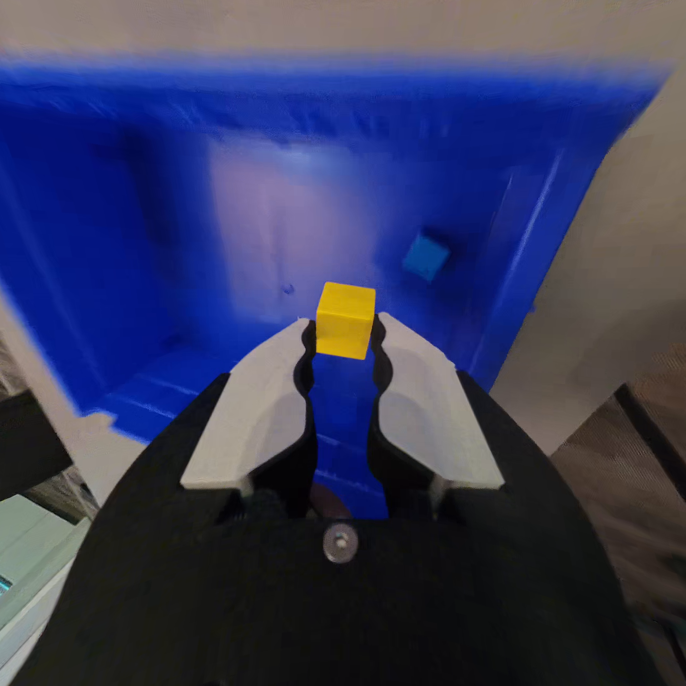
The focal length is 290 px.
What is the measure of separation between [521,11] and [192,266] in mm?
250

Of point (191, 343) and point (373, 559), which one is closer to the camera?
point (373, 559)

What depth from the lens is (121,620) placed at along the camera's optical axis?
41 millimetres

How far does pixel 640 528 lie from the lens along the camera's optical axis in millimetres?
1061

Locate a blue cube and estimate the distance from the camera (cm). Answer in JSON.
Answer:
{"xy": [426, 257], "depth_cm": 16.1}

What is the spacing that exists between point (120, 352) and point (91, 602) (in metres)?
0.26

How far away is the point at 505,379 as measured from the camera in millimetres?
208

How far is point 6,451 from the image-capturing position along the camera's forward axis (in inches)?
29.20

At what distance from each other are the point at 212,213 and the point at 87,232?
3.41 inches

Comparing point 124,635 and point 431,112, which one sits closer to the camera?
point 124,635

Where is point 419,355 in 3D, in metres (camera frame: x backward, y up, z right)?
(-0.100, -0.004, 0.027)

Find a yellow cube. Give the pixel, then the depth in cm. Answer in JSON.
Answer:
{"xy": [344, 320], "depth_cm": 12.5}

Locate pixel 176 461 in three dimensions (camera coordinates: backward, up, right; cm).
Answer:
(-6.6, -2.7, -3.8)

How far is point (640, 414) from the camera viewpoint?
53.0cm

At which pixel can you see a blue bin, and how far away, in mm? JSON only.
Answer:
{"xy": [148, 230], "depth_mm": 242}

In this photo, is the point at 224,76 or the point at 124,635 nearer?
the point at 124,635

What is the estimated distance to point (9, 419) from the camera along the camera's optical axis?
69.0 centimetres

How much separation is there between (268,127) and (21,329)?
0.52 m

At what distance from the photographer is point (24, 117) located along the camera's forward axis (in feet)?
0.53

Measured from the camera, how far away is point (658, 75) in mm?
118
